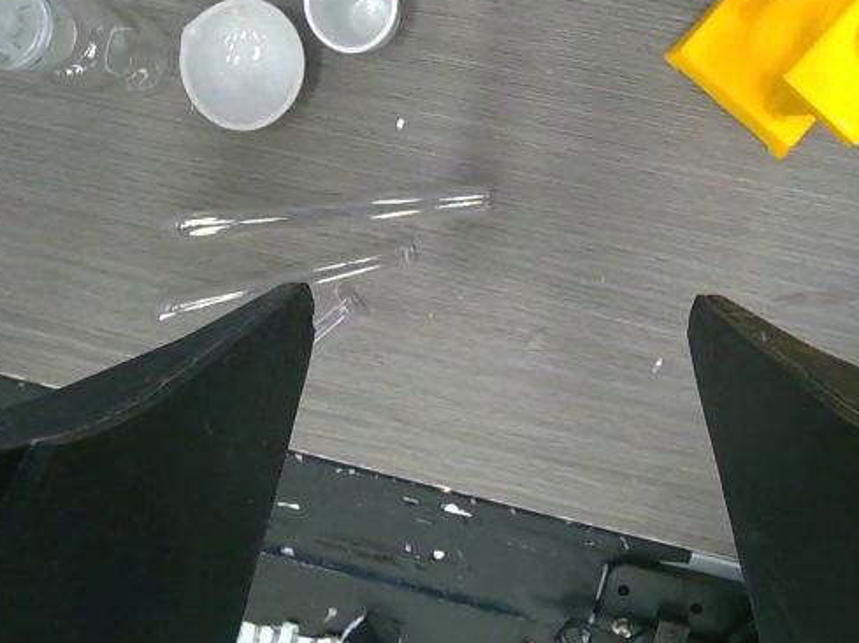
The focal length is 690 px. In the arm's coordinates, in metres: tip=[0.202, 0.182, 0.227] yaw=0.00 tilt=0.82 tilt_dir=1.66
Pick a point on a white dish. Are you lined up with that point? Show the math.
White dish: pixel (239, 50)
Going straight down, the gripper lands at: (544, 238)
Gap right in the picture ≈ -0.153 m
Gap up in the picture ≈ 0.095 m
Picture right, in the arm's axes = (cos(yaw), sin(yaw)) = (cos(0.00), sin(0.00)) = (1.000, 0.000)
Picture up, in the arm's axes = (-sin(yaw), cos(yaw)) = (0.000, 1.000)
Move = gap right × picture right + gap up × picture up = -0.153 × (1.000, 0.000) + 0.095 × (0.000, 1.000) = (-0.153, 0.095) m
New position = tip + move = (0.202, 0.182) + (-0.153, 0.095) = (0.049, 0.277) m
Distance to move = √((-0.153)² + 0.095²) = 0.180 m
Lined up (within 0.02 m)? 0.180 ≥ 0.02, so no
